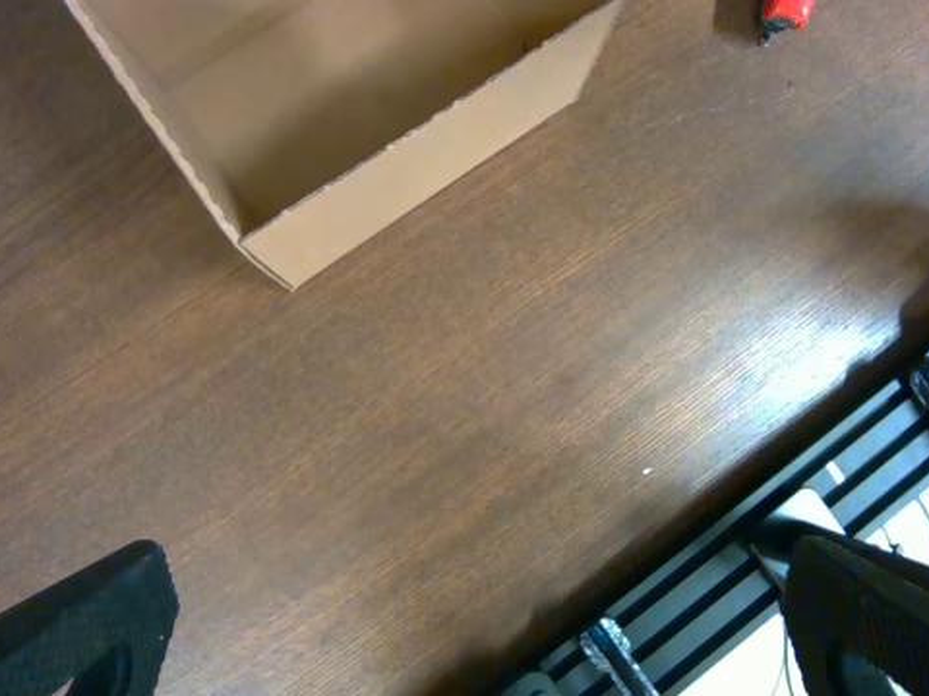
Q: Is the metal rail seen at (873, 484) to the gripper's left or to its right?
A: right
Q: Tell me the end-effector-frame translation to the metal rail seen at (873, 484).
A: right by 21.4 cm; down by 14.7 cm; forward by 20.7 cm
